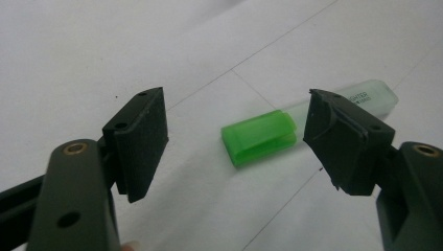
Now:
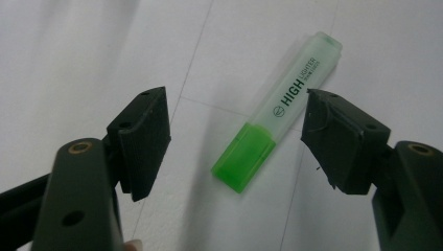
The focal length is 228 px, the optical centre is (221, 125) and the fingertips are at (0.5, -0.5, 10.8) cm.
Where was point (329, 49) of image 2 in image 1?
[384, 95]
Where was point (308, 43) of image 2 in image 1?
[365, 82]
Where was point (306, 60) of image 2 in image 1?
[358, 91]
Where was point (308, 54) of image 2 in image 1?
[362, 89]
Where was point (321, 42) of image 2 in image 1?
[378, 86]
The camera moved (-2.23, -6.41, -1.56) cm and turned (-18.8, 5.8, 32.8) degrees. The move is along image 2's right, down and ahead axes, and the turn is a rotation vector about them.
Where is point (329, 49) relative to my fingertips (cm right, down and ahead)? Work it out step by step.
Same point in image 1: (384, 95)
Lens distortion: small
With the camera's turn undone = (384, 95) rotated by (18.8, -5.8, -32.8) degrees = (309, -70)
Shift in y = -70 - 49 = -119 px
Pixels from centre = -70 - 125 = -195 px
Depth = (focal length × move down - pixels from centre × move ahead) / shift = (228 × (-6.41) - (-195) × (-1.56)) / (-119) = (-1461.48 - 304.2) / (-119) = -1765.68 / (-119) = 14.8 cm
Right of the camera = (x - centre x) × depth / focal length = (329 - 221) × 14.8 / 228 = 7.0 cm
Down from the camera = (y - centre y) × depth / focal length = (49 - 125) × 14.8 / 228 = -4.9 cm
From the fingertips = (right, down, depth) - fingertips = (7.0, -4.9, 14.8) - (0.5, -0.5, 10.8) = (6.5, -4.4, 4.0) cm
Would the fingertips close on that exact spot? no
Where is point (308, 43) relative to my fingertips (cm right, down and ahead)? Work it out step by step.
Same point in image 1: (365, 82)
Lens distortion: small
With the camera's turn undone = (365, 82) rotated by (18.8, -5.8, -32.8) degrees = (285, -74)
Shift in y = -74 - 43 = -117 px
Pixels from centre = -74 - 125 = -199 px
Depth = (focal length × move down - pixels from centre × move ahead) / shift = (228 × (-6.41) - (-199) × (-1.56)) / (-117) = (-1461.48 - 310.44) / (-117) = -1771.92 / (-117) = 15.1 cm
Right of the camera = (x - centre x) × depth / focal length = (308 - 221) × 15.1 / 228 = 5.8 cm
Down from the camera = (y - centre y) × depth / focal length = (43 - 125) × 15.1 / 228 = -5.4 cm
From the fingertips = (right, down, depth) - fingertips = (5.8, -5.4, 15.1) - (0.5, -0.5, 10.8) = (5.3, -4.9, 4.3) cm
Would the fingertips close on that exact spot? no
